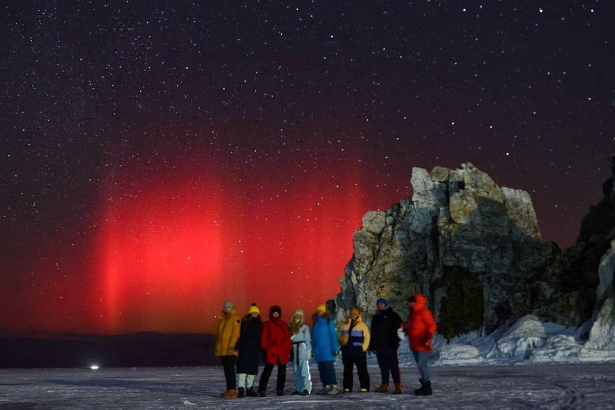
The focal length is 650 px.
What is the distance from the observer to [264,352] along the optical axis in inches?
623

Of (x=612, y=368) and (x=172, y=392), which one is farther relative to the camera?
(x=612, y=368)

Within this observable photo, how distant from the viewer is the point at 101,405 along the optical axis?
14180 millimetres

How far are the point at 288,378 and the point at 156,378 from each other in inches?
227

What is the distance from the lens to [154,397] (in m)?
16.2

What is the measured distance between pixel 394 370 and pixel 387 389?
78cm

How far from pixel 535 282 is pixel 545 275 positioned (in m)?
1.81

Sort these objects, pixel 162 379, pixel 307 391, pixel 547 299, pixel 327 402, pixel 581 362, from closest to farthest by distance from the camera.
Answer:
1. pixel 327 402
2. pixel 307 391
3. pixel 162 379
4. pixel 581 362
5. pixel 547 299

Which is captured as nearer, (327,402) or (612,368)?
(327,402)

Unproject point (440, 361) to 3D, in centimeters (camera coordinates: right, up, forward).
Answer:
(1080, -1279, 5303)

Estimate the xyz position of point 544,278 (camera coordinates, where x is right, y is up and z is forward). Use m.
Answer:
(28.02, -8.73, 76.94)

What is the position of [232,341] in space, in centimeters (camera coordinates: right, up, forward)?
(-178, -322, 1533)

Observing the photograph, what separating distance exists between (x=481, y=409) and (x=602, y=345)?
1663 inches

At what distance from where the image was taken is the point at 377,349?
15.8m

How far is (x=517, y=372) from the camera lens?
27.4 metres

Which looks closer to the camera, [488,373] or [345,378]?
[345,378]

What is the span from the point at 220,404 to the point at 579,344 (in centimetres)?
4338

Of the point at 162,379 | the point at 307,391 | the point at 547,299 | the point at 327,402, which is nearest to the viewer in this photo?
the point at 327,402

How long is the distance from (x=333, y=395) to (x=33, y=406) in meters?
6.77

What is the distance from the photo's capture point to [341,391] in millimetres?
17359

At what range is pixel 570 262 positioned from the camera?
77.4 m

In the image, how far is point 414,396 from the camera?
48.0 ft

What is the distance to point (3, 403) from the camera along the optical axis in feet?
49.9
